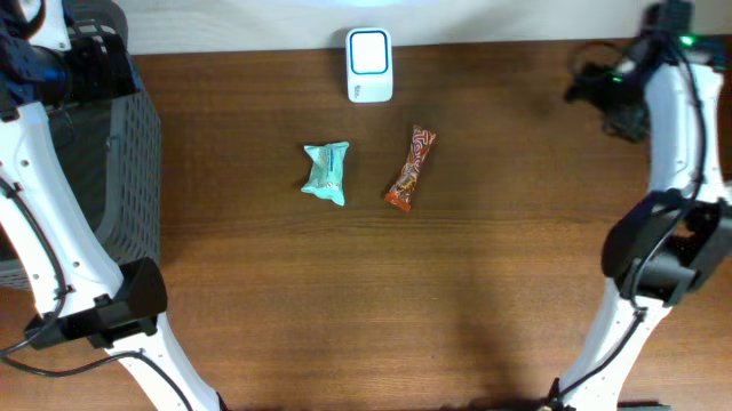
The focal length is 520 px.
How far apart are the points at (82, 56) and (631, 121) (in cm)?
74.5
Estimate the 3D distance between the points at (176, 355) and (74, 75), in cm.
33.1
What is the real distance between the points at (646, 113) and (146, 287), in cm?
73.5
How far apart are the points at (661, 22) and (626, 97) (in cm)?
10.6
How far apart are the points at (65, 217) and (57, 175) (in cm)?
3.9
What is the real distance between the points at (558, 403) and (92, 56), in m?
0.71
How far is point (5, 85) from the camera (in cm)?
39.5
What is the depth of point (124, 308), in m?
0.47
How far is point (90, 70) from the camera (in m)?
0.56
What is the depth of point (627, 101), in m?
0.75
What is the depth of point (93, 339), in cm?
53.6
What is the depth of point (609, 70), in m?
0.80
